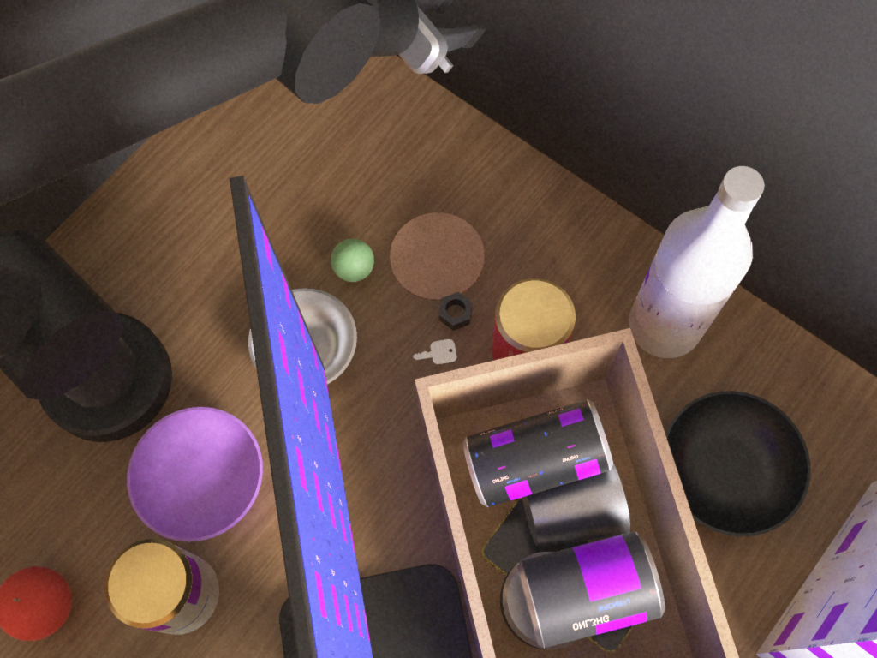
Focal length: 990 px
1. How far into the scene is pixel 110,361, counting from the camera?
92 cm.
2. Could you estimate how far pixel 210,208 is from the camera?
108 cm.
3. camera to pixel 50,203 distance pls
104 cm.
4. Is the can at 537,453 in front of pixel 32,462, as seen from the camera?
Yes.
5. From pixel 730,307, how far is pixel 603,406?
17 cm.
